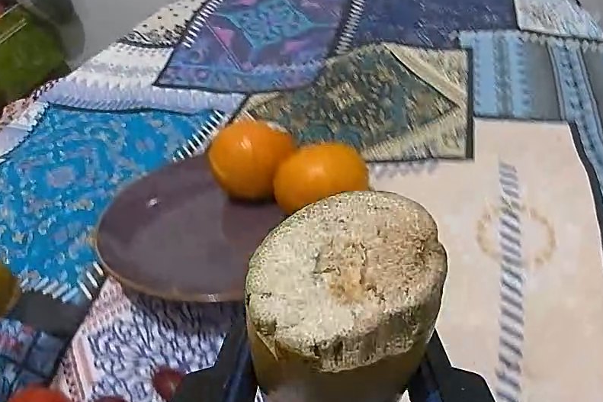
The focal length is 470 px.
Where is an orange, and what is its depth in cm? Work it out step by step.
Location: (322, 171)
Opposite edges: (274, 187), (362, 159)
Size in pixels = sqrt((362 - 274)^2 + (187 - 159)^2) = 92 px
Physical size ≈ 6.1 cm
Depth = focal length * physical size / size in pixels = 470 * 6.1 / 92 = 31.2 cm
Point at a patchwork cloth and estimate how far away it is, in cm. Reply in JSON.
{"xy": [575, 298], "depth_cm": 25.0}
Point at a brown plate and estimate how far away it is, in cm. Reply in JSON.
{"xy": [173, 236], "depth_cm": 32.8}
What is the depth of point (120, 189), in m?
0.377
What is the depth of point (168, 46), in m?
0.555
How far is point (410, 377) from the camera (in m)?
0.094
